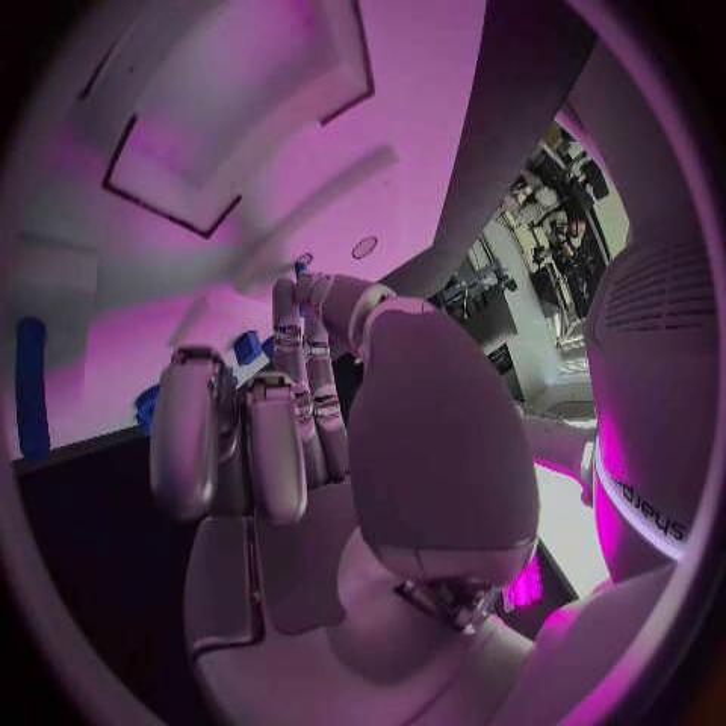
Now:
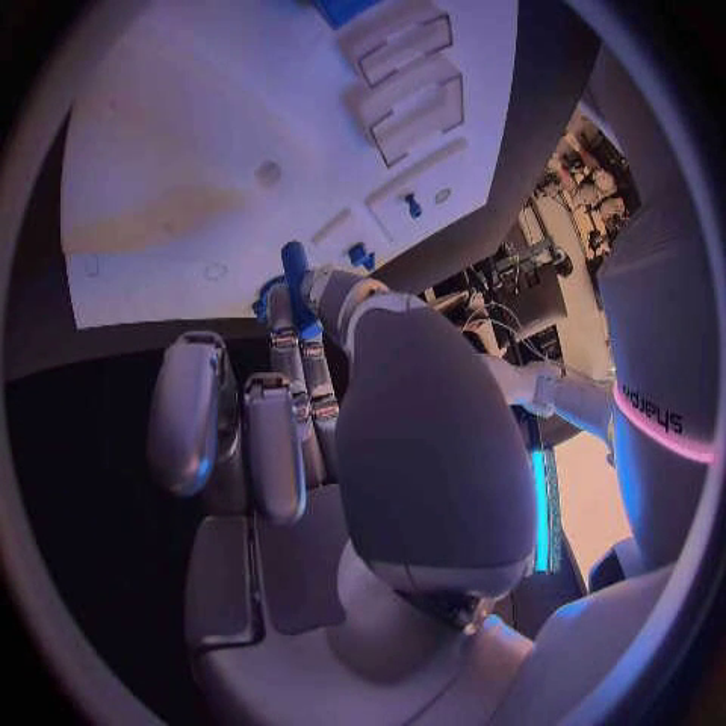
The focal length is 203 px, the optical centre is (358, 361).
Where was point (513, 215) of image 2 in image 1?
[464, 249]
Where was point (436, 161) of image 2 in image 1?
[343, 193]
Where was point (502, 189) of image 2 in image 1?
[455, 224]
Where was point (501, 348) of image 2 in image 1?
hidden
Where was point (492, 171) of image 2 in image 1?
[443, 202]
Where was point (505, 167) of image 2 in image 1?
[462, 194]
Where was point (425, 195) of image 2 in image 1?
[336, 252]
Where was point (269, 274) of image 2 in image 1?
[138, 390]
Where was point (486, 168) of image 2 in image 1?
[434, 198]
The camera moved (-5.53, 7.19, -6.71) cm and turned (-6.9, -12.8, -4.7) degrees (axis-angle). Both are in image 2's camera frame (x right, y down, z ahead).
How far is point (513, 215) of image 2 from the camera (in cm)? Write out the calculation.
Same point in image 1: (464, 249)
Lens distortion: too large to triangulate
Depth ≈ 32.6 cm
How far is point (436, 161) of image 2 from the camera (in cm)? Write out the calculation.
Same point in image 1: (343, 193)
Lens distortion: too large to triangulate
Depth ≈ 14.7 cm
